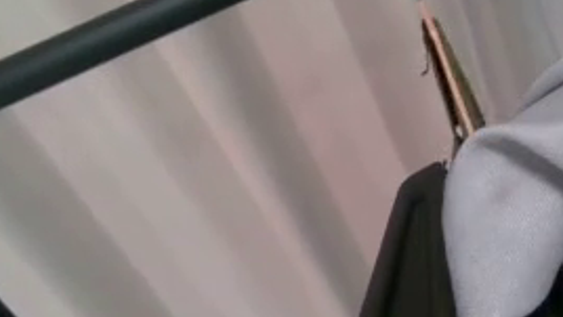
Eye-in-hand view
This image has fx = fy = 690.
(1) From the camera's point of view, is the point at column 15, row 231 more than 0.6 m away? (Y/N)
Solution: Y
(2) From the camera's point of view, is the point at column 232, row 164 more than 1.9 m away? (Y/N)
Solution: N
(3) From the camera's point of view, is the point at column 364, row 156 more than 0.7 m away? (Y/N)
Solution: Y
(4) From the camera's point of view, is the point at column 303, row 173 more than 2 m away? (Y/N)
Solution: N
(5) From the camera's point of view, is the point at column 87, row 43 more than 0.5 m away? (Y/N)
Solution: N
(6) From the camera's point of view, is the point at column 362, row 141 more than 0.9 m away? (Y/N)
Solution: Y
